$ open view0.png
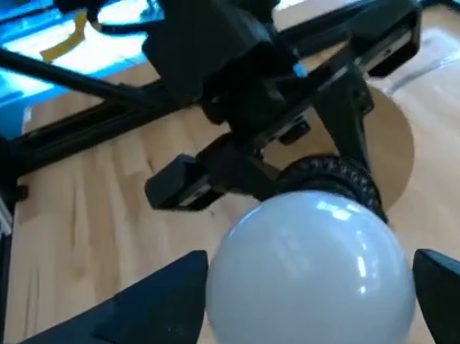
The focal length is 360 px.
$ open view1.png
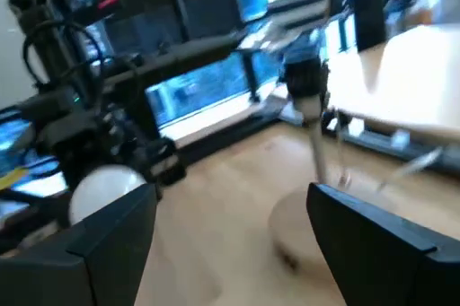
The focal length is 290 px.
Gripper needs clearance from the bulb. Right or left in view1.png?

Right

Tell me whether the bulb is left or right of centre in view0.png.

Right

